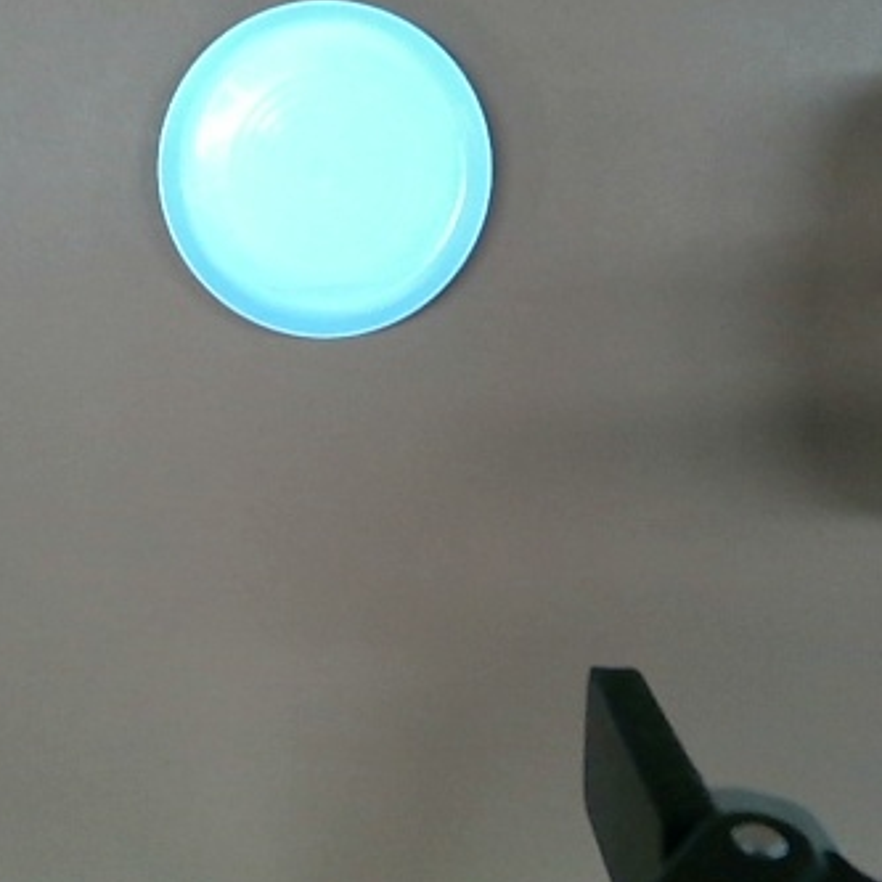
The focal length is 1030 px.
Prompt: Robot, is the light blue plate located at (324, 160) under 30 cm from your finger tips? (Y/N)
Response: N

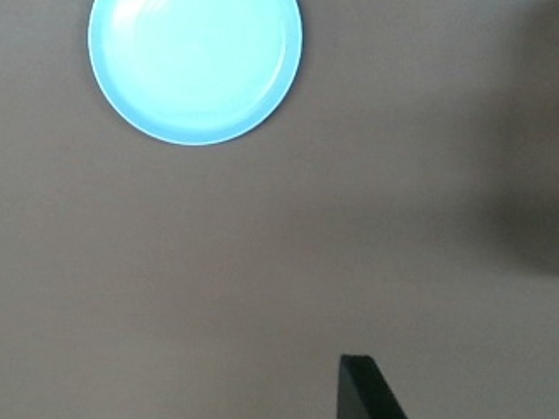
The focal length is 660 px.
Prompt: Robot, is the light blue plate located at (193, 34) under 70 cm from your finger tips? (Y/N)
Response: Y

